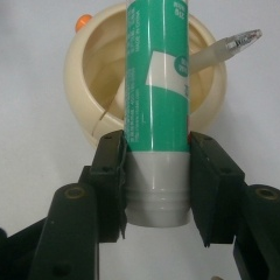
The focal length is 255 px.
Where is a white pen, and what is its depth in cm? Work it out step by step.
Location: (218, 51)
Opposite edges: (219, 40), (229, 58)
Size in pixels = √((229 − 219)² + (58 − 40)²) = 21 px
Physical size ≈ 1.1 cm
Distance = focal length × physical size / size in pixels = 255 × 1.1 / 21 = 13.4 cm
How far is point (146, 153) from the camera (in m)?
0.091
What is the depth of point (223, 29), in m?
0.270
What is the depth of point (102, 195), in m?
0.075
